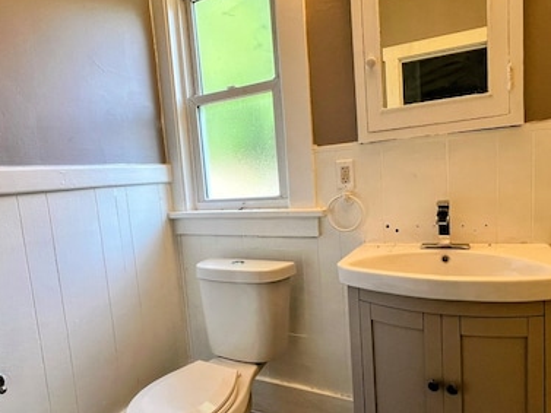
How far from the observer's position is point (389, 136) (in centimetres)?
141

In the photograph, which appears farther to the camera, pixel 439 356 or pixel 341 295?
pixel 341 295

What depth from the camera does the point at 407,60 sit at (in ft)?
4.52

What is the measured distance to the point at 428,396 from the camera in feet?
3.42

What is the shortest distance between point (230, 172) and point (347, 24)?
795 mm

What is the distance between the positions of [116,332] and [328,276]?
0.89 metres

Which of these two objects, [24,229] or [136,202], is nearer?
[24,229]

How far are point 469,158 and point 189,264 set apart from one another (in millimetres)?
1287

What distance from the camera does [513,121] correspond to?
4.08 feet

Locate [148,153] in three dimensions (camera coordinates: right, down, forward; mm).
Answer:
(-577, -235, 1790)

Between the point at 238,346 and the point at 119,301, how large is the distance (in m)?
0.53

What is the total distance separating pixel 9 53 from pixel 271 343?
1343 mm

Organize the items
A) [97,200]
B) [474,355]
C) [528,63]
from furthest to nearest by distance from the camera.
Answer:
[97,200] > [528,63] > [474,355]

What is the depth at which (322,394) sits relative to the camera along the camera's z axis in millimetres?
1643

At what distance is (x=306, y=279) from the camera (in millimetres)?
1630

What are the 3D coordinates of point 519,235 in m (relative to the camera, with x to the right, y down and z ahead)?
(0.79, 0.10, 1.29)

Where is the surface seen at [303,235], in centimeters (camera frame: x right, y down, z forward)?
(11, 12, 160)

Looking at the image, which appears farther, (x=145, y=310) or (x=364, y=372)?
(x=145, y=310)

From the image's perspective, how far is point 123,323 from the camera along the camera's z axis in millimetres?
1616

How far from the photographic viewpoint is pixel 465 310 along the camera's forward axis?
38.1 inches

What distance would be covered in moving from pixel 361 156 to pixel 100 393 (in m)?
1.36

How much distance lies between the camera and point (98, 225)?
5.02 feet

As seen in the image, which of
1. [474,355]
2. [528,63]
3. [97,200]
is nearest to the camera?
[474,355]
